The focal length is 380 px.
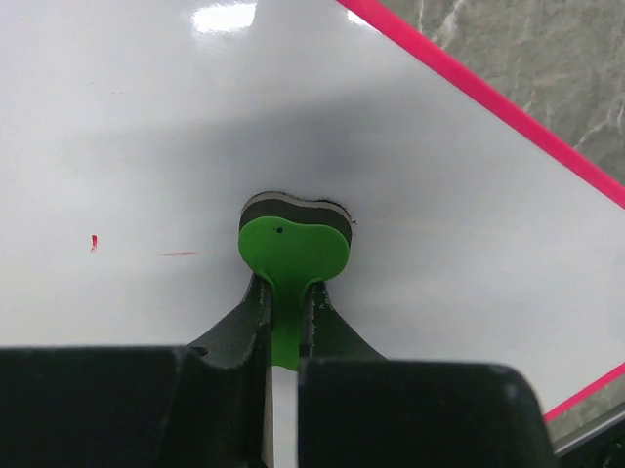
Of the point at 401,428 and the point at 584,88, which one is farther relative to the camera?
the point at 584,88

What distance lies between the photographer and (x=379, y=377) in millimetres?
36

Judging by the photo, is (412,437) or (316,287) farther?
(316,287)

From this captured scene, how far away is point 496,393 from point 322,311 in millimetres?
76

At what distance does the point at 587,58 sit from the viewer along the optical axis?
0.349 meters

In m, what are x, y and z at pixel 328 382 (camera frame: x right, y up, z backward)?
(0.002, -0.014, -0.036)

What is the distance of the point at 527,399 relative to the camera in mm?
34

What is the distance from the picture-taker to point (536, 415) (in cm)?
3.4

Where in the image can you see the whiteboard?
(322, 117)

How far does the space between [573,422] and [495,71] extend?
0.384 m

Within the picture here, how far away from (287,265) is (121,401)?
93mm

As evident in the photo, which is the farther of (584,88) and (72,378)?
(584,88)

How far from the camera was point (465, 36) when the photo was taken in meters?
0.304

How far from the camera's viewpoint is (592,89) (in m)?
0.357

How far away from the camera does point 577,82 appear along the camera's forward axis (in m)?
0.350

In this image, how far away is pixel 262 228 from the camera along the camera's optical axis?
0.121 meters

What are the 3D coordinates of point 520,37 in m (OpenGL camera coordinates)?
(0.179, 0.170, -0.322)

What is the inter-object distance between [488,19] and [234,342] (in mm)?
342
